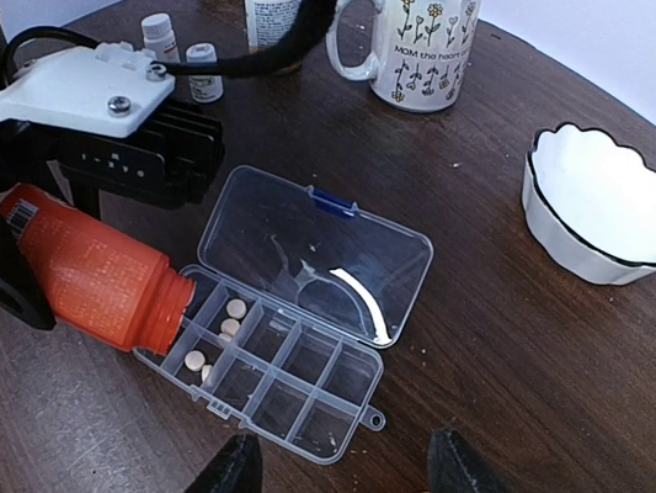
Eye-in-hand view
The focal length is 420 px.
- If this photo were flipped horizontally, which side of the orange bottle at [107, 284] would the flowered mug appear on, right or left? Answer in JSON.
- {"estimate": "left"}
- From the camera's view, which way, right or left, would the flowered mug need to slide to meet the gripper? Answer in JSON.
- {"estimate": "left"}
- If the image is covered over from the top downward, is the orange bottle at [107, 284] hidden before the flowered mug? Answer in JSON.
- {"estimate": "no"}
